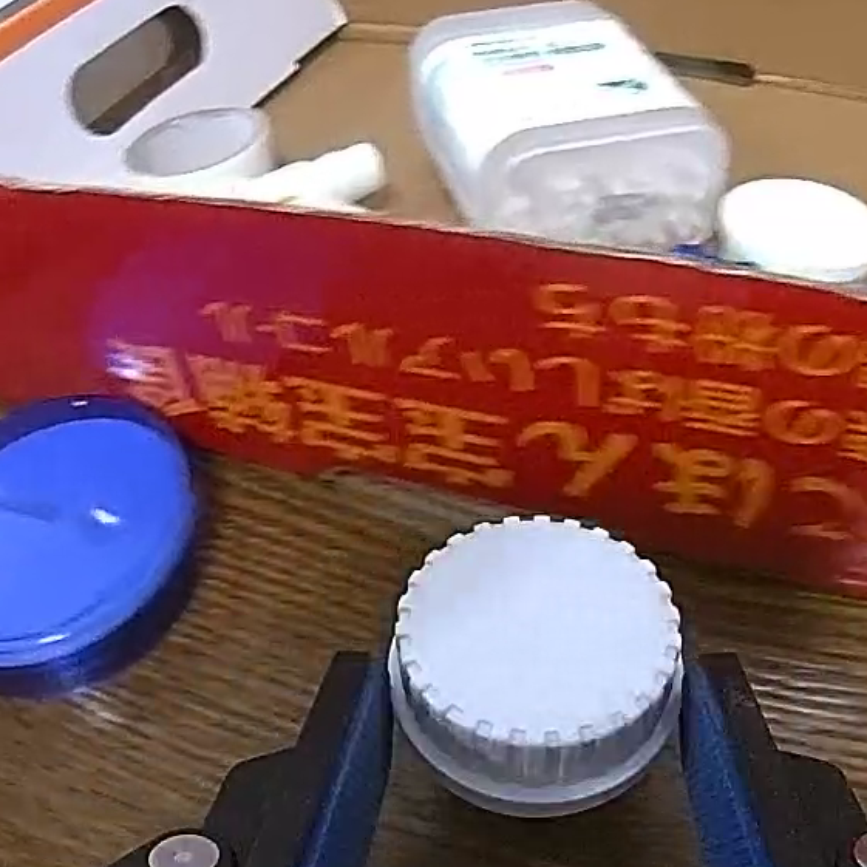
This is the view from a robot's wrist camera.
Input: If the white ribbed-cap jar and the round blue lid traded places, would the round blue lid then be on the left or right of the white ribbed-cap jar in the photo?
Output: right
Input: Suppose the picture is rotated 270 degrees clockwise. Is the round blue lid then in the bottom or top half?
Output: bottom
